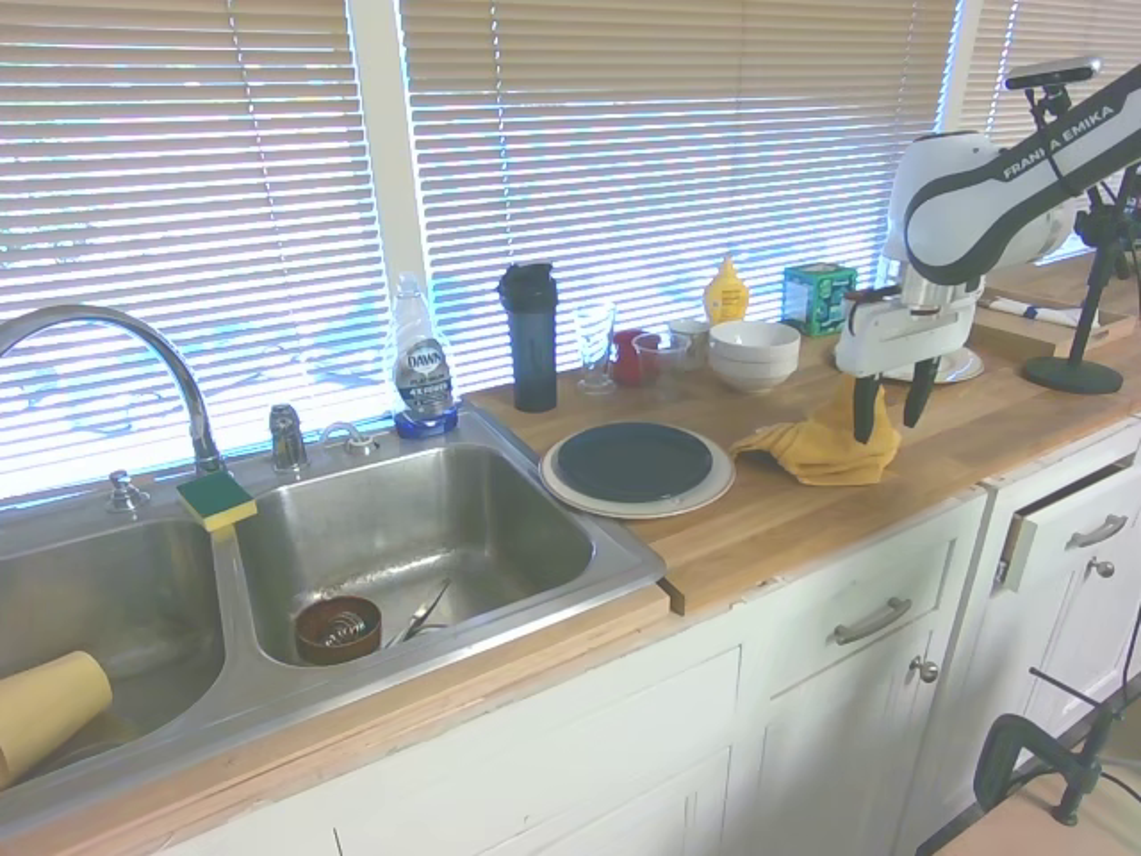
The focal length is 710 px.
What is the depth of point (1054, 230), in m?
0.680
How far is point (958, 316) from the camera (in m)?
0.860
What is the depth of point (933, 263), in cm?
66.6
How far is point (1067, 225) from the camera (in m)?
0.688
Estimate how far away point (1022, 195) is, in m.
0.601
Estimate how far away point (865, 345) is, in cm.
79.0
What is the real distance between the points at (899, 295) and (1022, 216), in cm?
19.2
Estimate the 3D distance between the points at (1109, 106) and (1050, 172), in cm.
5.6
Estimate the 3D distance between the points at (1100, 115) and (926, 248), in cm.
15.8
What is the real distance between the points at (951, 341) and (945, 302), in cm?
9.6
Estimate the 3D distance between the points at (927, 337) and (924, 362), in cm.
4.8
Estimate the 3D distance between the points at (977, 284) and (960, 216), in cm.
22.8
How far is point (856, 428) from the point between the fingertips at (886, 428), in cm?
5.0
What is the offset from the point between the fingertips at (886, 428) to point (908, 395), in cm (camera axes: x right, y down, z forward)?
3.1, -4.3, 0.8
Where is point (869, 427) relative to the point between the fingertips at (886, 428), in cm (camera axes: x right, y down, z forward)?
-3.9, -0.2, -3.9
